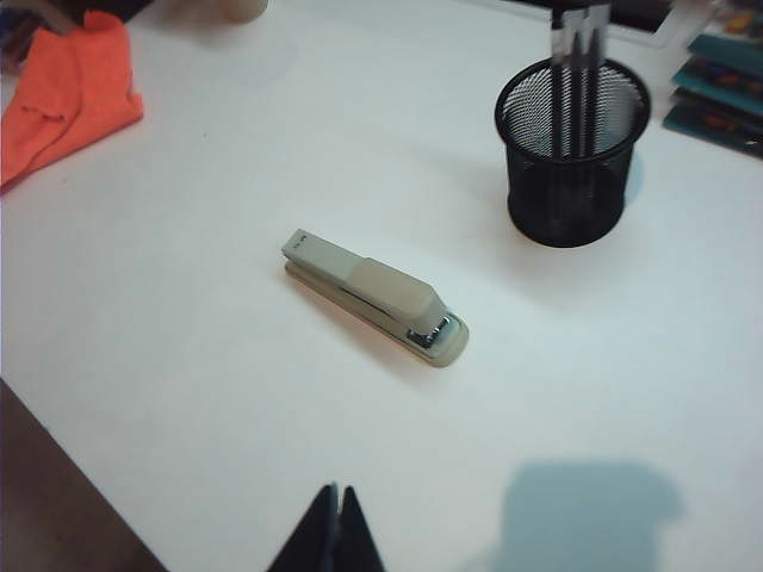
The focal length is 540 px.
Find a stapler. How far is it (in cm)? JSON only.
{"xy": [388, 298], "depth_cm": 34.7}
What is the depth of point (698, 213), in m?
0.383
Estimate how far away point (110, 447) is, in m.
0.412
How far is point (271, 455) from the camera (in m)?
0.378
